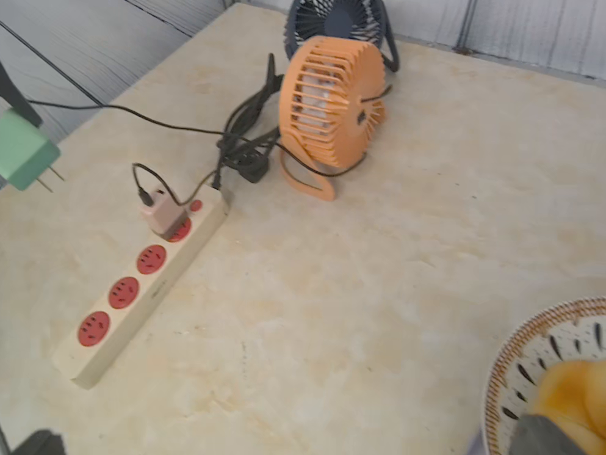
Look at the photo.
<question>gripper pushed 10 cm where it points... still short of the orange fan? Return a boolean.</question>
<answer>True</answer>
<question>Give the lateral move that would center the gripper on the orange fan. (in cm) Answer in a sentence.</question>
<answer>Seen from the wrist camera, the orange fan is offset from the fingertips by 6.8 cm to the right.</answer>
<question>What is the up/down distance the TCP must travel in the tool frame to align with the orange fan? (in cm) Answer in a sentence.</question>
<answer>In the tool frame, the up-or-down offset from the tool line to the orange fan is 1.0 cm up.</answer>
